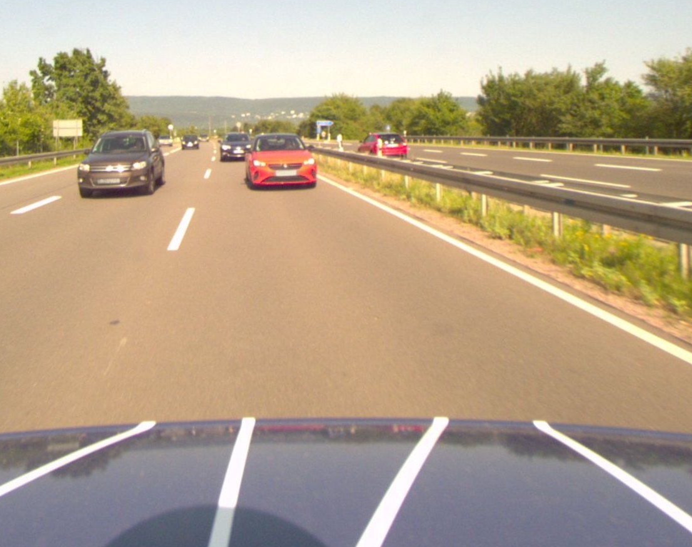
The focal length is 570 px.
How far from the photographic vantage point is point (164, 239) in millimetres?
8665

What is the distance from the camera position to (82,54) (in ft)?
142

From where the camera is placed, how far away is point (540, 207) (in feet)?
23.4

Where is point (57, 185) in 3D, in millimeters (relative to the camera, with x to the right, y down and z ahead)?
(-9725, -2737, 17773)

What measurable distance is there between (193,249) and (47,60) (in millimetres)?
43780

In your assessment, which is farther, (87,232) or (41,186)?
(41,186)

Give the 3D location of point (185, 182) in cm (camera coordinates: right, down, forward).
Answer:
(-529, -284, 1787)

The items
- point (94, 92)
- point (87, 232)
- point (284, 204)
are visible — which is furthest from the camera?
point (94, 92)

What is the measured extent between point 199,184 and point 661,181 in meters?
13.4

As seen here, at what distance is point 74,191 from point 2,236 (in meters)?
7.24

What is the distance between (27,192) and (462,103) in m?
55.7

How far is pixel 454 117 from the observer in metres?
61.8

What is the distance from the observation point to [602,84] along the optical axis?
3652cm

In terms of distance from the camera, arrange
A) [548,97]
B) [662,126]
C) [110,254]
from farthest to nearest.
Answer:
[548,97], [662,126], [110,254]

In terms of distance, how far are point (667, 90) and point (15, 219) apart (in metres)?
33.1

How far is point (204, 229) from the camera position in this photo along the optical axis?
951 centimetres

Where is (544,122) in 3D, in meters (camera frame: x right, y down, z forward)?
(13.55, -10.55, 41.25)

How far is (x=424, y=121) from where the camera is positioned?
6486 cm

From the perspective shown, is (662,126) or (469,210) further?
(662,126)

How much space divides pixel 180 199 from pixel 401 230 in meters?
6.35

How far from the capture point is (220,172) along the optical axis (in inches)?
842

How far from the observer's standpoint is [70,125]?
35166mm

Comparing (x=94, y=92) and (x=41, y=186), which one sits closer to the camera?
(x=41, y=186)
